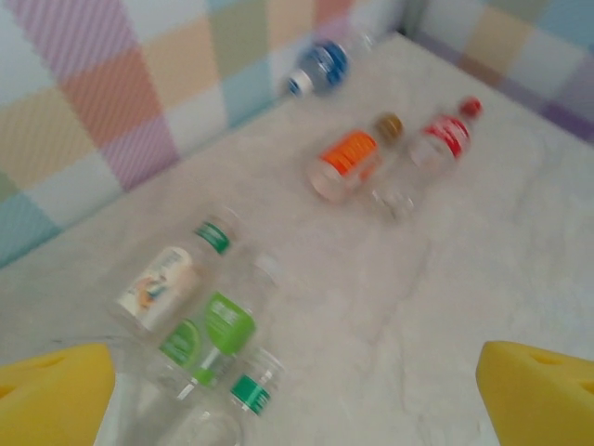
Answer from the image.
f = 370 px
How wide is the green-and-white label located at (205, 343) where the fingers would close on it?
6.9 cm
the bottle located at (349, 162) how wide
5.8 cm
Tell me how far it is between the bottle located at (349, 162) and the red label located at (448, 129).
14.3 cm
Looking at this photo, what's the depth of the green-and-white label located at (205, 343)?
32.6 cm
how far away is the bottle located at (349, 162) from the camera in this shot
43.3 cm
